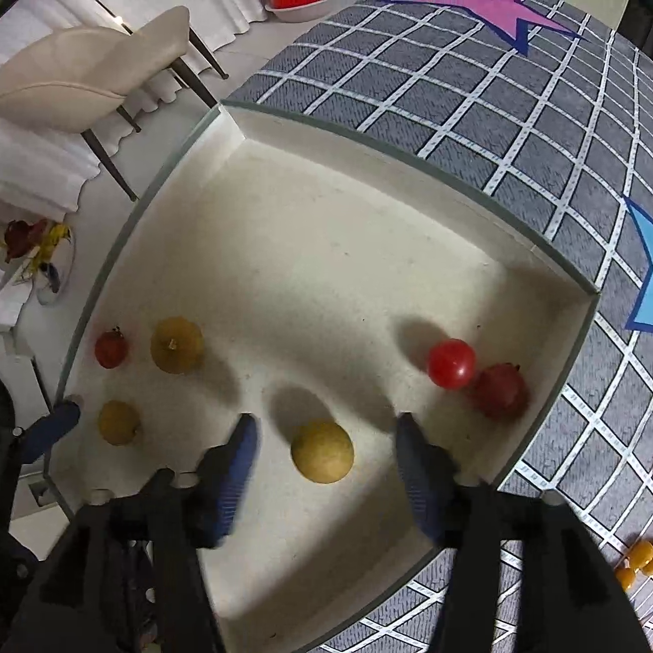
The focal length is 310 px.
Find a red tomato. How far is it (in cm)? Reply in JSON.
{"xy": [451, 361], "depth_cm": 10.9}
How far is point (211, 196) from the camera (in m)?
0.158
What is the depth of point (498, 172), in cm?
12.7
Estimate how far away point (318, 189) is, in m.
0.145
